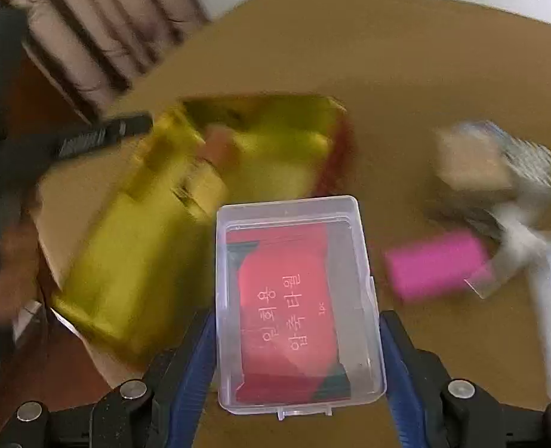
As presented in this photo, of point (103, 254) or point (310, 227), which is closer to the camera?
point (310, 227)

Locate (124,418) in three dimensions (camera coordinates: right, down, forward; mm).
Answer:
(-33, 42, 67)

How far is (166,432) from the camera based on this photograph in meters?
0.068

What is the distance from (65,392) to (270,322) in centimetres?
131.8

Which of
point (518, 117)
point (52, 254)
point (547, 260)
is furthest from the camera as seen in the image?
point (52, 254)

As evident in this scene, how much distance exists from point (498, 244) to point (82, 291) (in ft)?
1.116

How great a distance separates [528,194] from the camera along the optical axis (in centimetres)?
21.0

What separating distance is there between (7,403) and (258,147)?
159.0cm

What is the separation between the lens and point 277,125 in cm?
33.0

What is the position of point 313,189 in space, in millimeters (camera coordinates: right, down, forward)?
(27, -25, 262)

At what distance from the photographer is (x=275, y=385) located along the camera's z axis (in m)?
0.105

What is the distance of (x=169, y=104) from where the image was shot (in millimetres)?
496

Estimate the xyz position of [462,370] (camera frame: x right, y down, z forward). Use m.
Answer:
(0.118, 0.094, 0.199)

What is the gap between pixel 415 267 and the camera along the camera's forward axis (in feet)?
0.729

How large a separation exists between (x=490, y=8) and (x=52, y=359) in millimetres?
1581

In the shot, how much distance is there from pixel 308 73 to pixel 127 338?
1.147ft

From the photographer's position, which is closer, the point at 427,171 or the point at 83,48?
the point at 427,171

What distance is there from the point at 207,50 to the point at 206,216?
1.230 ft

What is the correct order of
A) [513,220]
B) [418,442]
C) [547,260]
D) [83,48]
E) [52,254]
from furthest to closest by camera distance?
[83,48]
[52,254]
[513,220]
[547,260]
[418,442]

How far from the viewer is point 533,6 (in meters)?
0.294

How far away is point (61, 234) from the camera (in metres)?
0.426

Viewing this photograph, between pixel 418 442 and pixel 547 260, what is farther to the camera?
pixel 547 260

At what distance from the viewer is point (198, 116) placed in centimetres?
36.2
